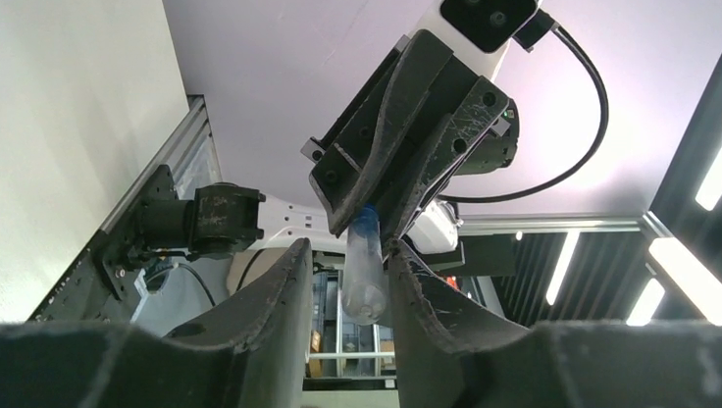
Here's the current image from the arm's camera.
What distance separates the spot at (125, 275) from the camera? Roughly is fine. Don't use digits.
four hundred eighty-nine millimetres
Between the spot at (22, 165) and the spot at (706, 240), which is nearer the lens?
the spot at (22, 165)
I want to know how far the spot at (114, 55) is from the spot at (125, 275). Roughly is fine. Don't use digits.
two hundred fifty-seven millimetres
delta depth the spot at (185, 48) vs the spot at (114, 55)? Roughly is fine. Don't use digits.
two hundred twenty-two millimetres
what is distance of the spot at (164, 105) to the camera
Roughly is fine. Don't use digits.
six hundred nine millimetres
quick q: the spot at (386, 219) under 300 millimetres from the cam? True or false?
true
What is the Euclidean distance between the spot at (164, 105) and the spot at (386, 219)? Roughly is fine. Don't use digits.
five hundred forty-three millimetres
